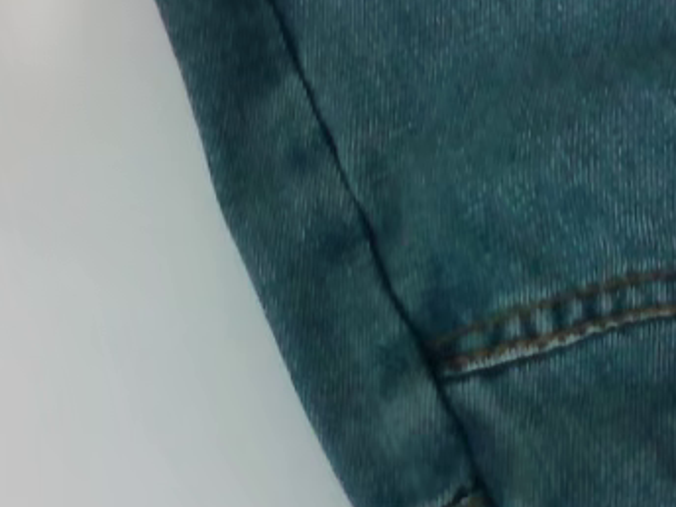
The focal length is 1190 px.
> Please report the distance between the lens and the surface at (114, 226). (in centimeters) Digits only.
27.2
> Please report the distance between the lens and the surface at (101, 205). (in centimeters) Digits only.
27.4
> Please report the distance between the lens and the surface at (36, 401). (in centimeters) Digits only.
27.5
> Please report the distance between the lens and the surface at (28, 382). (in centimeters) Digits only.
27.7
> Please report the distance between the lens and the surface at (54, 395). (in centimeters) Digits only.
27.4
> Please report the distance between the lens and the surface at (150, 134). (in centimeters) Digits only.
27.1
